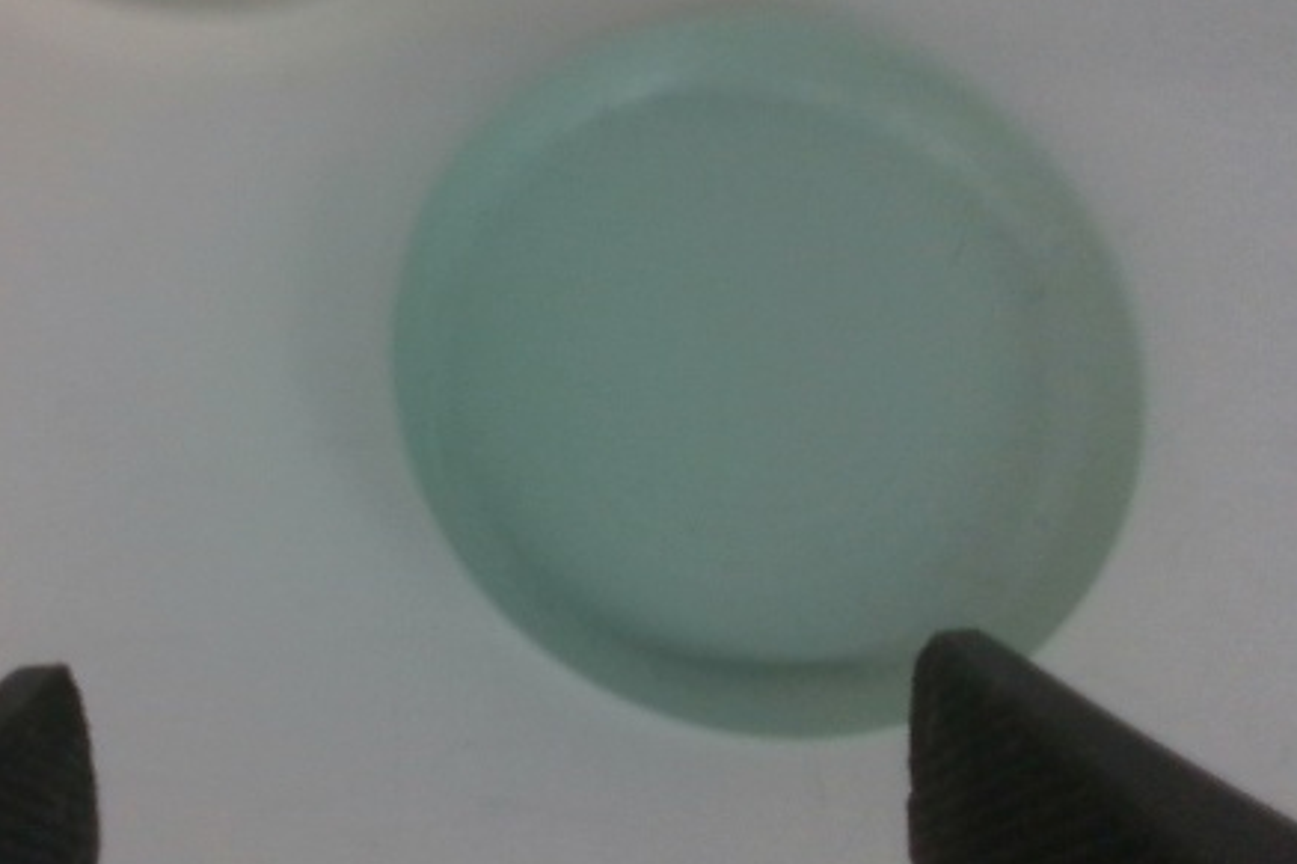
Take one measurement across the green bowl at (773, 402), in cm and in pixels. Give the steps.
True size ≈ 19.7 cm
Edges: (448, 542), (1083, 205)
Size in the image = √((1083 − 448)² + (542 − 205)²) = 719 px
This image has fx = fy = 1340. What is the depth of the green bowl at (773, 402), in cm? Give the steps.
Distance = focal length × true size / size in the image = 1340 × 19.7 / 719 = 36.7 cm
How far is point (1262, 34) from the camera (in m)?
0.393
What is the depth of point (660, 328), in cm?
35.1
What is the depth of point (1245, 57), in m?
0.390
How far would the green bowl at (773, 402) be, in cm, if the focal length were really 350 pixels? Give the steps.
Distance = focal length × true size / size in the image = 350 × 19.7 / 719 = 9.6 cm
